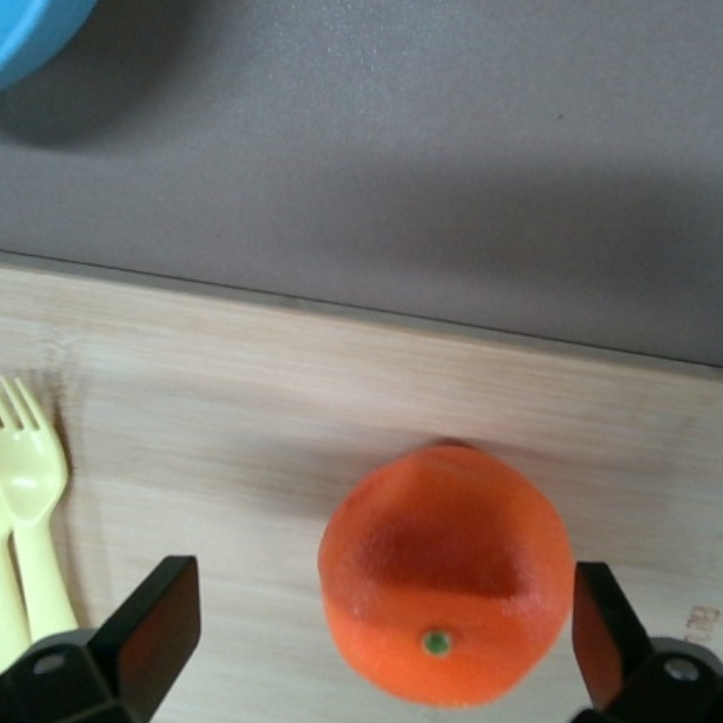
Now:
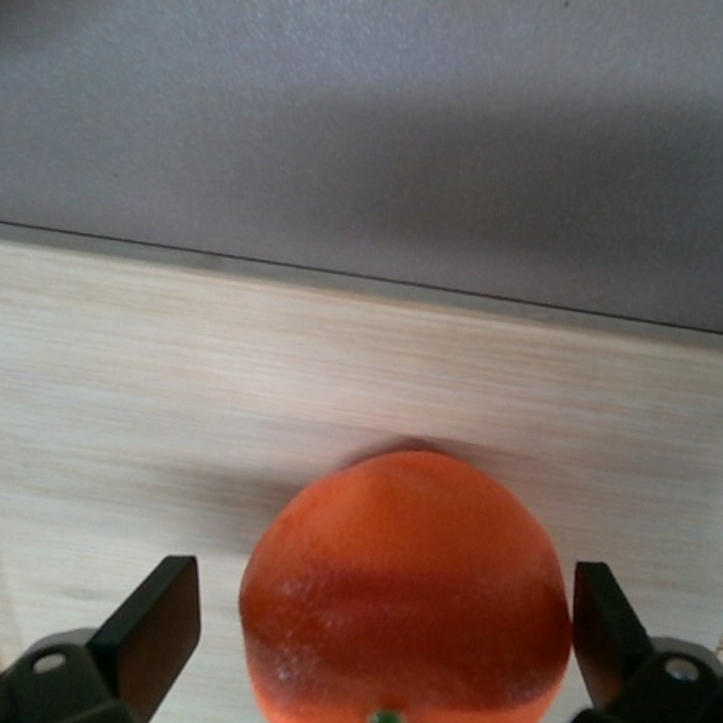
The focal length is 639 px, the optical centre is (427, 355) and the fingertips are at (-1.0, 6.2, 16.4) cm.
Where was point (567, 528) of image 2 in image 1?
[565, 515]
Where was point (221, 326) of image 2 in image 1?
[297, 351]
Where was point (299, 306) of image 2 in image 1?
[358, 337]
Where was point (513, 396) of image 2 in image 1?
[522, 408]
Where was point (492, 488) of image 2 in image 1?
[506, 476]
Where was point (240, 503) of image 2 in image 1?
[303, 493]
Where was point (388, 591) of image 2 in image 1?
[434, 549]
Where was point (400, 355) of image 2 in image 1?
[434, 375]
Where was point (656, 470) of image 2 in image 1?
[634, 468]
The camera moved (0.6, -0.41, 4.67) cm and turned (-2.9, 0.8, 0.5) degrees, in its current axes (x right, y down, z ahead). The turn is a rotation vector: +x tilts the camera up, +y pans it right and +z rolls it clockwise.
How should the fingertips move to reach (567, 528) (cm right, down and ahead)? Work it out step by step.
Same point in image 1: (565, 515)
Lens distortion: small
Without the rotation = (565, 515) rotated by (2.9, -0.8, -0.5) degrees = (555, 479)
Disparity in y = 479 - 528 = -49 px
Pixels from centre = 479 - 355 = 124 px
Depth = (focal length · move down - pixels from centre · move ahead) / disparity = (639 · (-0.41) - 124 · 4.67) / (-49) = (-261.99 - 579.08) / (-49) = -841.07 / (-49) = 17.2 cm
Right of the camera = (x - centre x) · depth / focal length = (567 - 427) · 17.2 / 639 = 3.8 cm
Down from the camera = (y - centre y) · depth / focal length = (528 - 355) · 17.2 / 639 = 4.7 cm
From the fingertips = (right, down, depth) - fingertips = (3.8, 4.7, 17.2) - (-1.0, 6.2, 16.4) = (4.8, -1.5, 0.8) cm
Between the fingers? maybe
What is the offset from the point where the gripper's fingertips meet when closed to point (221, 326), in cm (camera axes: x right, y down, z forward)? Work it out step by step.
Same point in image 1: (297, 351)
Lens distortion: small
Without the rotation = (297, 351) rotated by (2.9, -0.8, -0.5) degrees = (287, 320)
Disparity in x = 287 - 221 = 66 px
Pixels from centre = 287 - 427 = -140 px
Depth = (focal length · move right - pixels from centre · move ahead) / disparity = (639 · 0.6 - (-140) · 4.67) / 66 = (383.4 - (-653.8)) / 66 = 1037.2 / 66 = 15.7 cm
Right of the camera = (x - centre x) · depth / focal length = (221 - 427) · 15.7 / 639 = -5.1 cm
Down from the camera = (y - centre y) · depth / focal length = (326 - 355) · 15.7 / 639 = -0.7 cm
From the fingertips = (right, down, depth) - fingertips = (-5.1, -0.7, 15.7) - (-1.0, 6.2, 16.4) = (-4.1, -6.9, -0.7) cm
Between the fingers? no
